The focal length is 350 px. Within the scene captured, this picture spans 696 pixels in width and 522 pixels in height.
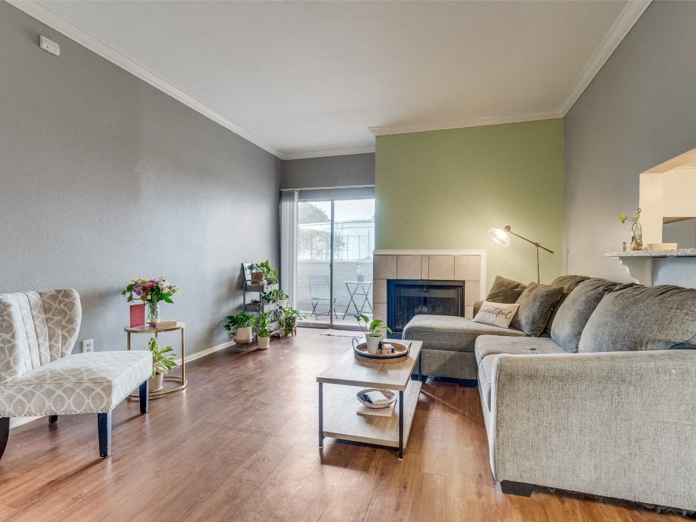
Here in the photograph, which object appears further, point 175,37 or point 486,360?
point 175,37

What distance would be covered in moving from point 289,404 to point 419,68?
296 centimetres

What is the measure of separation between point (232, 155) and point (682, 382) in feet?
14.8

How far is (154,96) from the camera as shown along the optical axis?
10.9 feet

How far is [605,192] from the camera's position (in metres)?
2.68

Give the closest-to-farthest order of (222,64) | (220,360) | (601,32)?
1. (601,32)
2. (222,64)
3. (220,360)

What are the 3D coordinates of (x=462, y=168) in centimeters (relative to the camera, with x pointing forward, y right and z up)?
(420, 140, 112)

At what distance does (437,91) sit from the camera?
3.44 metres

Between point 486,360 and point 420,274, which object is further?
point 420,274

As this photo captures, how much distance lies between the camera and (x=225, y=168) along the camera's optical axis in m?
4.31

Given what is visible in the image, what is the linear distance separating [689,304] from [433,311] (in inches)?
116

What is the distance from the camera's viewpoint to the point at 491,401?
161cm

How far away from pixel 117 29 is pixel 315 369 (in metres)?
3.16

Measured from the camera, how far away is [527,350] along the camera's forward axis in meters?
2.32

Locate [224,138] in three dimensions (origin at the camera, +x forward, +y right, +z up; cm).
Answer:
(428, -147, 147)

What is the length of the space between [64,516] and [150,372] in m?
1.00

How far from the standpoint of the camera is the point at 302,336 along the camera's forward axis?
4.95 metres

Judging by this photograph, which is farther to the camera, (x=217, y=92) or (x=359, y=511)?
(x=217, y=92)

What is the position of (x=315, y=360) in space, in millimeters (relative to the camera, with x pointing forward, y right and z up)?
(3741, -334, -1058)

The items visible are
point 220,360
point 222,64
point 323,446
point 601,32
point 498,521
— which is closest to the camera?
point 498,521

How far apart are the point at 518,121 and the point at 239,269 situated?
3845 mm

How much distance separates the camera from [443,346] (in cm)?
295

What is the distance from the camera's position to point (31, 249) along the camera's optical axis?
7.88 ft
